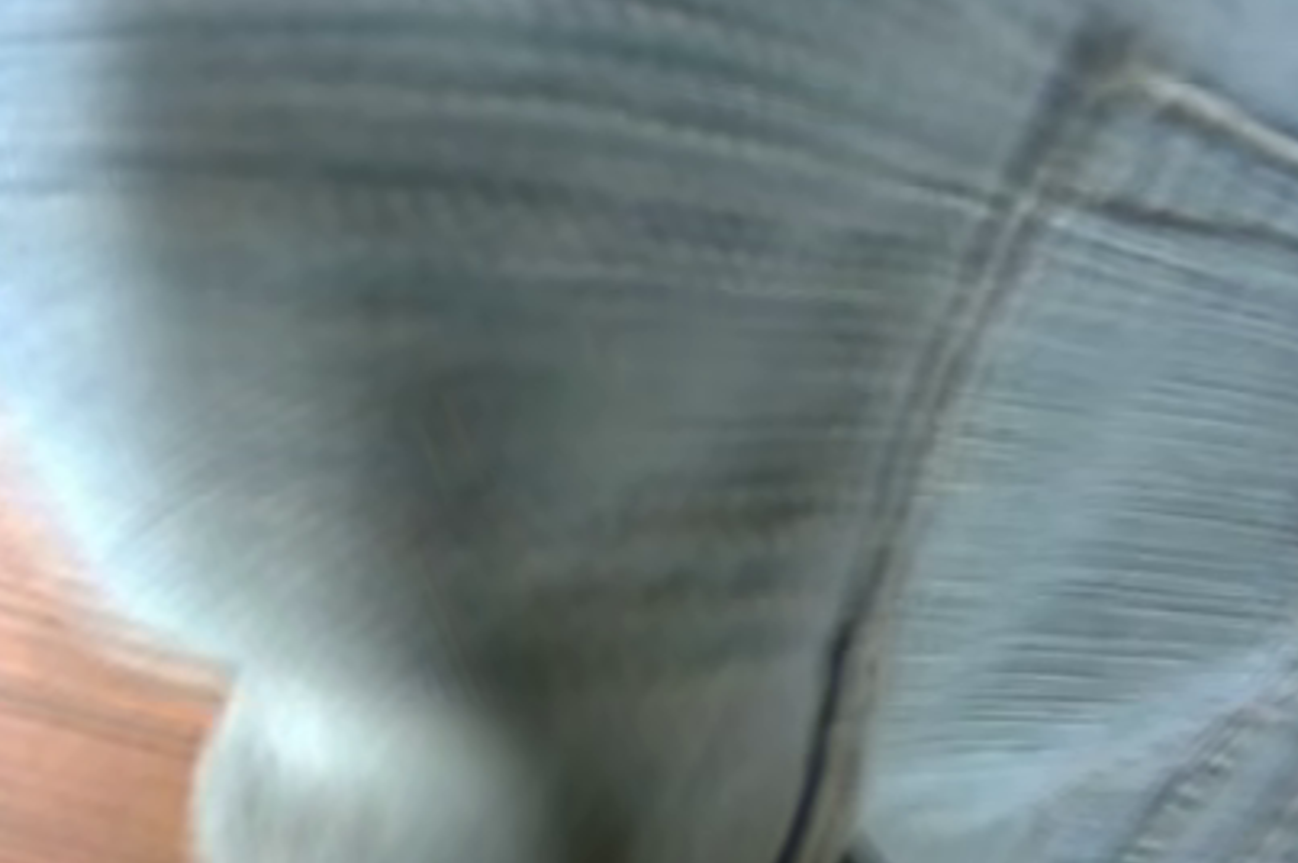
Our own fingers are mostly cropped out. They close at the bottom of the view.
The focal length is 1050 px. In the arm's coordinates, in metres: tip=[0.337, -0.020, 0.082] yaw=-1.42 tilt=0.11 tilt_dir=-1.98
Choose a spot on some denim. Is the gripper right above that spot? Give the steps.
Denim: pixel (800, 342)
Where the gripper would land: (570, 387)
Gap right in the image ≈ 0.040 m
Gap up in the image ≈ 0.004 m
Image right, in the arm's axes = (cos(yaw), sin(yaw)) = (cos(-1.42), sin(-1.42)) = (0.150, -0.989)
Image up, in the arm's axes = (-sin(yaw), cos(yaw)) = (0.989, 0.150)
Move = gap right × image right + gap up × image up = 0.040 × (0.150, -0.989) + 0.004 × (0.989, 0.150) = (0.010, -0.039) m
New position = tip + move = (0.337, -0.020) + (0.010, -0.039) = (0.347, -0.059) m
Length of the move = √(0.010² + (-0.039)²) = 0.040 m
Lined up (within 0.02 m)? 0.040 ≥ 0.02, so no
